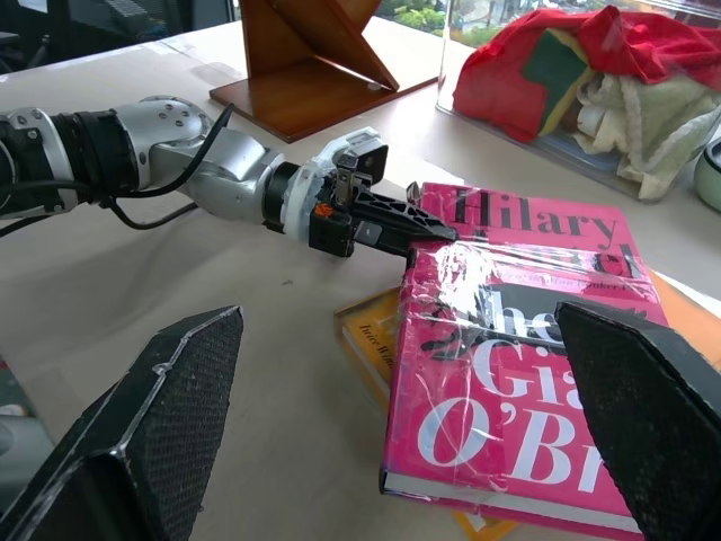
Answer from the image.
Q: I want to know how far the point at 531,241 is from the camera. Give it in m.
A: 0.303 meters
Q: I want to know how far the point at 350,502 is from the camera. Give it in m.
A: 0.228 meters
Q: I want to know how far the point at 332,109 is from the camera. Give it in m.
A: 0.530 meters
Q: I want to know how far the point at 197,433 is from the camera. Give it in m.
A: 0.076 meters
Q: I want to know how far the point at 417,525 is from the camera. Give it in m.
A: 0.221 meters
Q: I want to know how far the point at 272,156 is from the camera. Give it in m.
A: 0.318 meters
